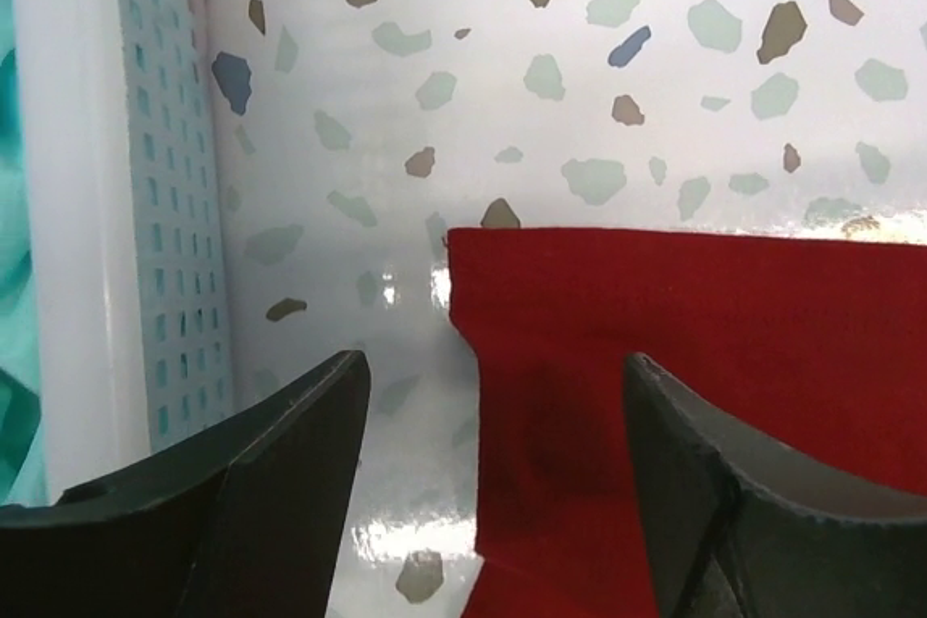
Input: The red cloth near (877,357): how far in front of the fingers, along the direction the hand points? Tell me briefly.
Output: About 1.8 centimeters.
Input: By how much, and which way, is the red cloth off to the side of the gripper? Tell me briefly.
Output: Approximately 10.9 centimeters right.
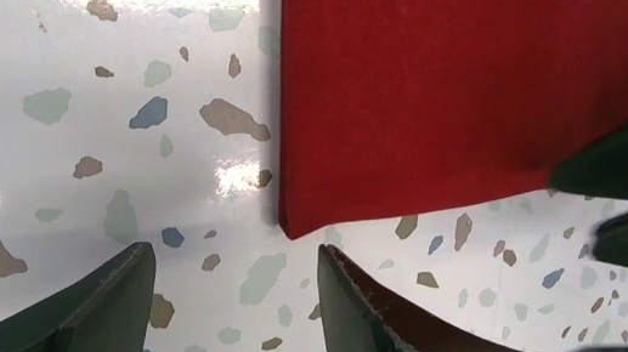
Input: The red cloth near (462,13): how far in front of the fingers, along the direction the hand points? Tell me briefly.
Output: About 11.3 centimeters.
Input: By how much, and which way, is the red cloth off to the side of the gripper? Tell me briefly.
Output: Approximately 9.9 centimeters right.
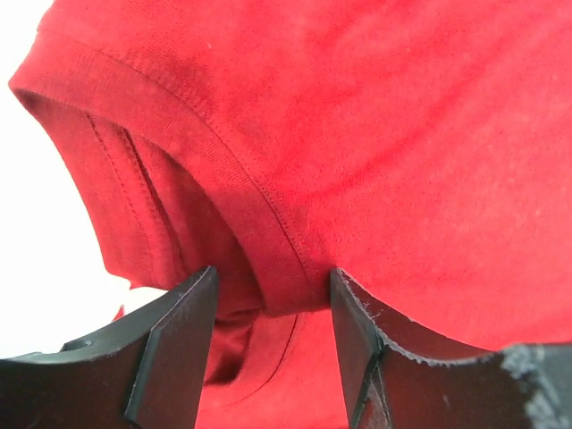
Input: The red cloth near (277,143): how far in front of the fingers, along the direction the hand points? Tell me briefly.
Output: About 2.4 centimeters.
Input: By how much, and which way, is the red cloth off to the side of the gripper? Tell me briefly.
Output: Approximately 0.3 centimeters right.
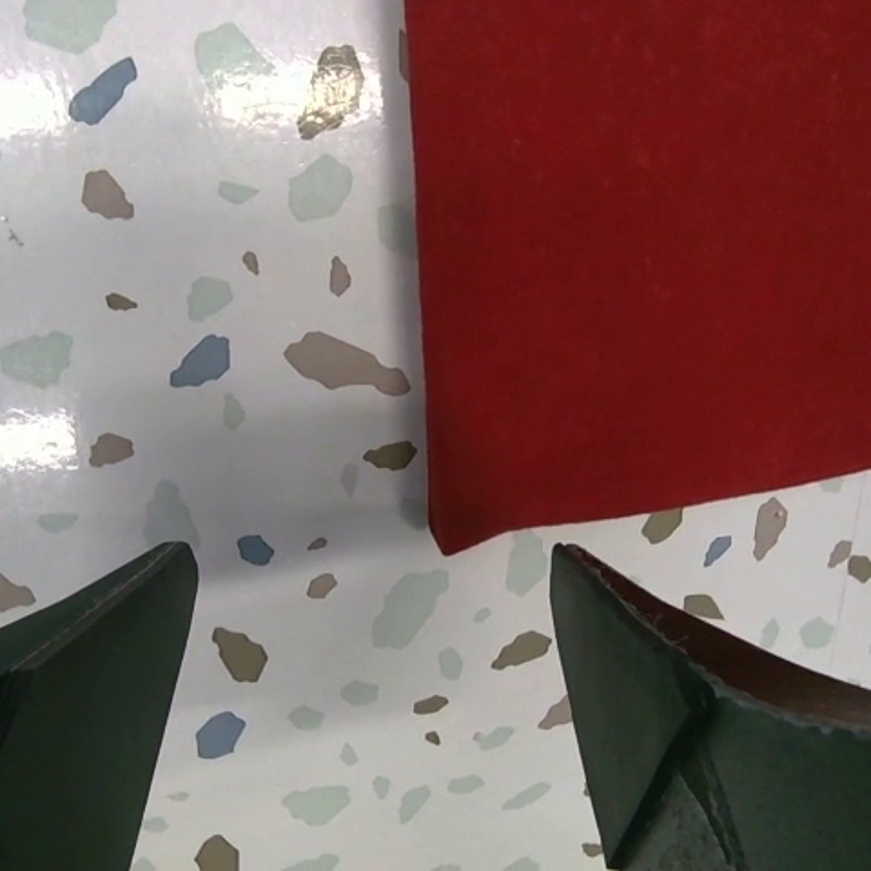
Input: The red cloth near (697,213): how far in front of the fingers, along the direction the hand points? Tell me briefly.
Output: About 7.7 centimeters.
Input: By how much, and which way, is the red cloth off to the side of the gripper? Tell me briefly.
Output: Approximately 8.0 centimeters right.
